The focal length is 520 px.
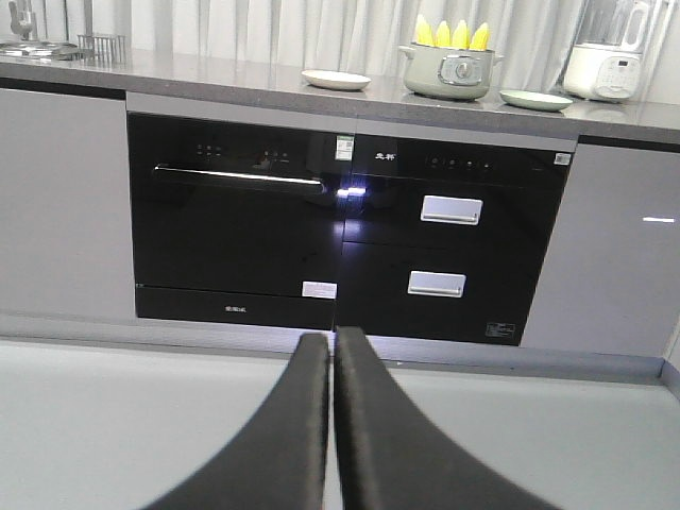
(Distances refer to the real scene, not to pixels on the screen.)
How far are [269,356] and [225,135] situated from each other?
694mm

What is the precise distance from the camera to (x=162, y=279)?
4.999 ft

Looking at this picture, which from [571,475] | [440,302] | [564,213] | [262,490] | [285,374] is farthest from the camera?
[440,302]

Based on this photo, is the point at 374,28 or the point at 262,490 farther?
the point at 374,28

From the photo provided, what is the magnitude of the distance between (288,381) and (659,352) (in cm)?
192.3

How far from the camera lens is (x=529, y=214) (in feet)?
4.836

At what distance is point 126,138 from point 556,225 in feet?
3.875

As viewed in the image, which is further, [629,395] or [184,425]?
[629,395]

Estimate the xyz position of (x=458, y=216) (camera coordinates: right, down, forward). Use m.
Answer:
(0.361, -0.050, 1.471)

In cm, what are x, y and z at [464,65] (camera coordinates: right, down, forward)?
(35.5, -44.1, 138.3)

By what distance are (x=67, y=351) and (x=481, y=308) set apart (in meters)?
1.238

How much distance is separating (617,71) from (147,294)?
64.40 inches

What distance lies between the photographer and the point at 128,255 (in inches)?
58.61

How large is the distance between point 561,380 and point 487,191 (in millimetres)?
695

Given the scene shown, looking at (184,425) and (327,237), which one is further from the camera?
(327,237)

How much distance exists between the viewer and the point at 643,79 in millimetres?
1926

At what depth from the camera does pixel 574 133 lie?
1.377m

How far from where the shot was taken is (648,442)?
1.453m

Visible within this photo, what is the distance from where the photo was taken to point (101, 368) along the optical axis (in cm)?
151.3

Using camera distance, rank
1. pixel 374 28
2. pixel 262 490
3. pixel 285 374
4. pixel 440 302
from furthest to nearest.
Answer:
1. pixel 374 28
2. pixel 440 302
3. pixel 285 374
4. pixel 262 490

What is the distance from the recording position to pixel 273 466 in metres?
0.068

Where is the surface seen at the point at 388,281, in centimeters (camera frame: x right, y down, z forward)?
(17.5, 13.8, 155.0)

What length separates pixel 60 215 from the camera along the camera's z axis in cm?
143.3
